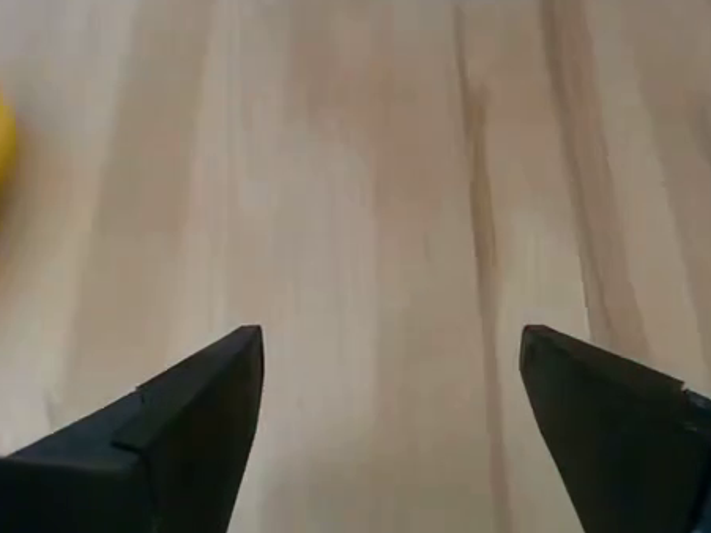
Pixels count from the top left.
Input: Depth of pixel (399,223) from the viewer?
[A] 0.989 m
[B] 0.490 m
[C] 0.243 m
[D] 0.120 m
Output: C
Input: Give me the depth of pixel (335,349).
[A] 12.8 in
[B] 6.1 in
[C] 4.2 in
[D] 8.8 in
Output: D
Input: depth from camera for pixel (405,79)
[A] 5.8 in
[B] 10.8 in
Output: B
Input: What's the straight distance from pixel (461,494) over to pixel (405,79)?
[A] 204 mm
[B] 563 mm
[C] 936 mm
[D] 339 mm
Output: A
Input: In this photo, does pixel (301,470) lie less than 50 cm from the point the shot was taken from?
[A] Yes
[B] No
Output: A
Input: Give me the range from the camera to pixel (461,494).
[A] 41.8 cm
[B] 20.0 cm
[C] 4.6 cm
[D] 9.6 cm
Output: B
